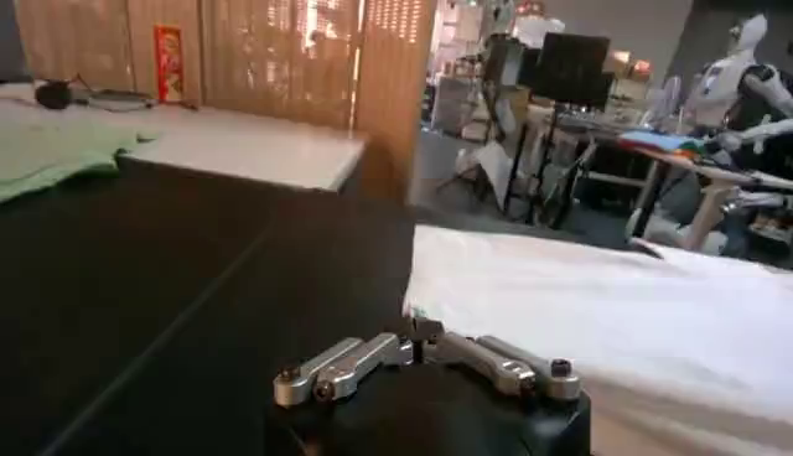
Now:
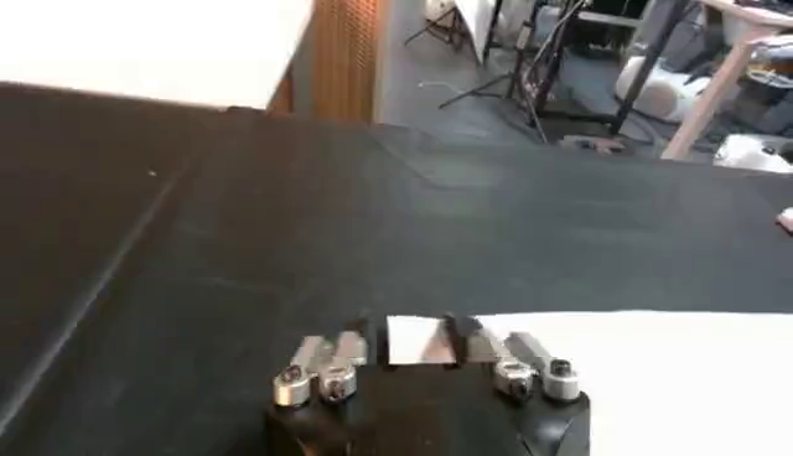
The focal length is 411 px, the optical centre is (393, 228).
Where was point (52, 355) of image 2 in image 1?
[236, 266]
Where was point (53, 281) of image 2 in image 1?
[232, 245]
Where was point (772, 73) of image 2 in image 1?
[774, 228]
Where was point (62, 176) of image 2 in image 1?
[229, 210]
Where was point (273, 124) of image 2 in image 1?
[338, 199]
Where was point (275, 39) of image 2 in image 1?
[339, 163]
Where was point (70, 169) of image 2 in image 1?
[232, 208]
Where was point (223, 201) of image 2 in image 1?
[310, 227]
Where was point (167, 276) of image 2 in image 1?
[284, 249]
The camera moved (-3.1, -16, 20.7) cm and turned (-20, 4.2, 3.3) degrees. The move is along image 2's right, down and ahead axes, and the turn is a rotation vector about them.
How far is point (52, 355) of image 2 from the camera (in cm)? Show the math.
Match in image 1: (236, 266)
Lens distortion: small
Corrected for the turn = (236, 266) rotated by (20, -4.2, -3.3) degrees = (194, 130)
Parallax in y = 130 - 355 = -225 px
Pixels from centre = 130 - 228 = -98 px
Depth = (focal length · move down - pixels from centre · move ahead) / parallax = (411 · (-16) - (-98) · 20.7) / (-225) = (-6576 - (-2028.6)) / (-225) = -4547.4 / (-225) = 20.2 cm
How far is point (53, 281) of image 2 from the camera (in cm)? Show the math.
Match in image 1: (232, 245)
Lens distortion: small
Corrected for the turn = (232, 245) rotated by (20, -4.2, -3.3) degrees = (185, 107)
Parallax in y = 107 - 281 = -174 px
Pixels from centre = 107 - 228 = -121 px
Depth = (focal length · move down - pixels from centre · move ahead) / parallax = (411 · (-16) - (-121) · 20.7) / (-174) = (-6576 - (-2504.7)) / (-174) = -4071.3 / (-174) = 23.4 cm
